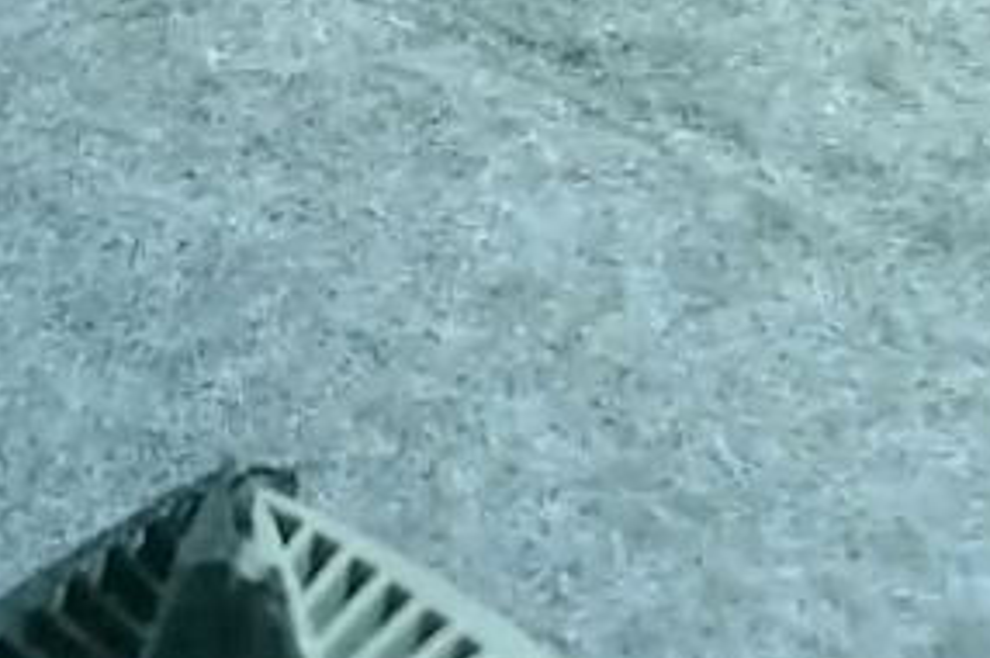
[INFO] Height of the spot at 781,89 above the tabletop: 0.0 inches
